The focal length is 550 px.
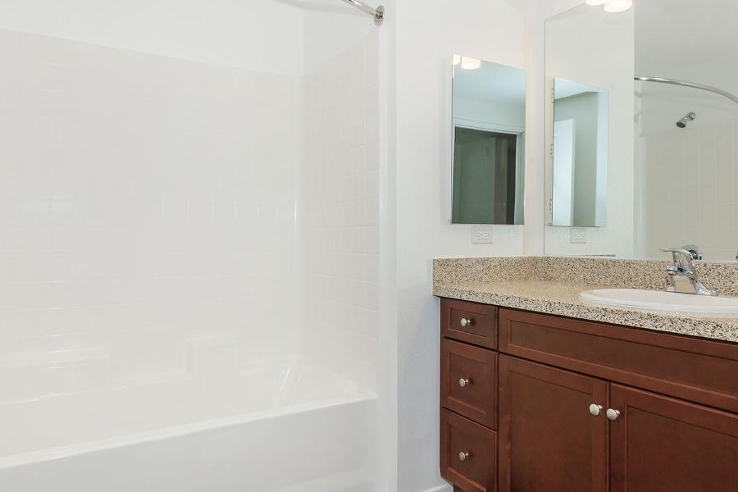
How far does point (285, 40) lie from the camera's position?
2976 millimetres

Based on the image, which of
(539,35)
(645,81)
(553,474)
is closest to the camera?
(553,474)

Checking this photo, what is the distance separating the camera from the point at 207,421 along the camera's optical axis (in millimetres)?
1926

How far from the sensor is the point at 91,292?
2511 mm

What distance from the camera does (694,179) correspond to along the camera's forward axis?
6.28ft

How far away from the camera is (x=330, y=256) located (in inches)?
105

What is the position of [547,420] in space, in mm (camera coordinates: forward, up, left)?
(1753, -563, -578)

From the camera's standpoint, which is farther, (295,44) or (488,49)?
(295,44)

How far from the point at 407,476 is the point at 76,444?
3.96 feet

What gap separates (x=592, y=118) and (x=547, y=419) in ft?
4.18

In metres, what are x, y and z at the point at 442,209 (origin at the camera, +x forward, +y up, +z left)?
(2.28, 0.15, -0.31)

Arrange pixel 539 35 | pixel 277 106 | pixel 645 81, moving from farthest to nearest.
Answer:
pixel 277 106 → pixel 539 35 → pixel 645 81

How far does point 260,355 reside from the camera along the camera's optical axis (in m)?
2.89

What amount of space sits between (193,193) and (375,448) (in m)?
1.49

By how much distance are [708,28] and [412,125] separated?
111 centimetres

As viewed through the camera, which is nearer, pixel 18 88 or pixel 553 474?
pixel 553 474

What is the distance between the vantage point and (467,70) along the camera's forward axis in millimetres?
2291

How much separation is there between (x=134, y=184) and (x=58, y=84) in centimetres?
52

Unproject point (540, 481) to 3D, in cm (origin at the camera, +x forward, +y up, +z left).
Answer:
(178, -77, -57)

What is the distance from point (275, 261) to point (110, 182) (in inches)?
34.5

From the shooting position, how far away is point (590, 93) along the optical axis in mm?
2280

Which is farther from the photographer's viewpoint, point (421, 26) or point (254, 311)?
point (254, 311)

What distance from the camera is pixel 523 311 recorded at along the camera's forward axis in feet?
6.02
